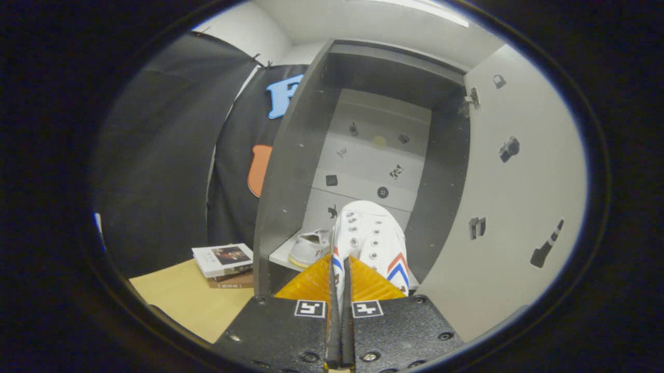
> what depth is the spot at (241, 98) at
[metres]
~0.807 m.
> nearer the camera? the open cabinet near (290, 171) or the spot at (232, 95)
The open cabinet near (290, 171).
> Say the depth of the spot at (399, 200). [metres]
~0.531 m.
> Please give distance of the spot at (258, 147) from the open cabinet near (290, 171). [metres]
~0.604 m.
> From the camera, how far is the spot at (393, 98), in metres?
~0.514 m.
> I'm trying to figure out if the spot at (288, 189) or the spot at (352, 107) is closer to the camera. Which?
The spot at (288, 189).
